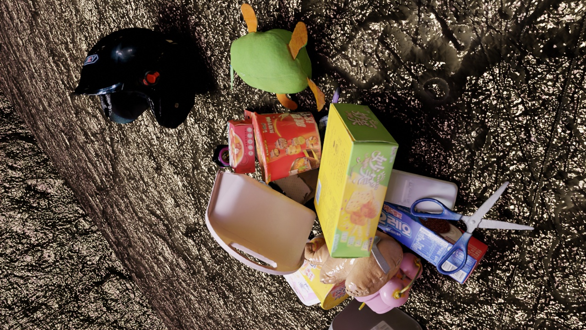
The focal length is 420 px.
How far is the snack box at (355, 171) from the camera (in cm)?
68.6
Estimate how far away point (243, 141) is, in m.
0.895
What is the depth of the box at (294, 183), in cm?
89.2
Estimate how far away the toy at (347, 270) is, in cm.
77.9
